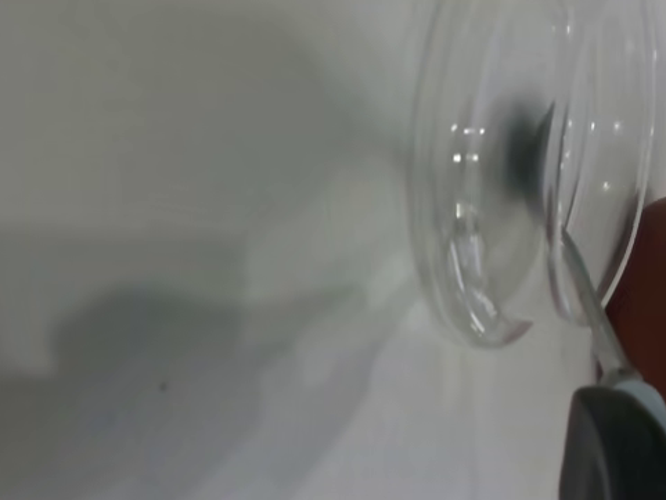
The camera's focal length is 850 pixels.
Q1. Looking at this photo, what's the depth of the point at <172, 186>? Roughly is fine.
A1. About 4 inches.

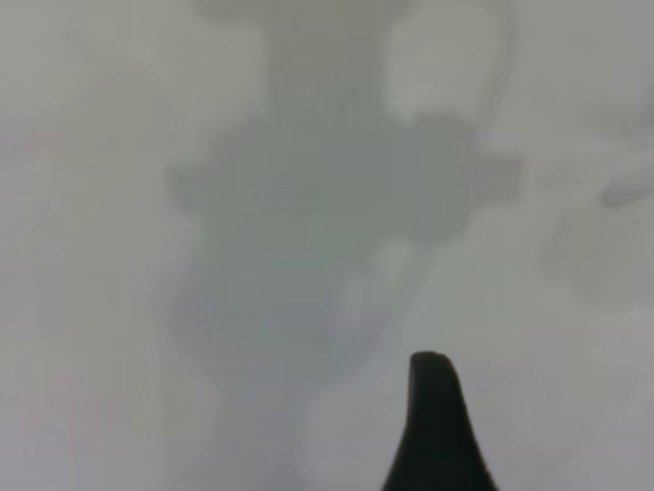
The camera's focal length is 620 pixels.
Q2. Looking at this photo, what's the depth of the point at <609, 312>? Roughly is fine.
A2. About 12 inches.

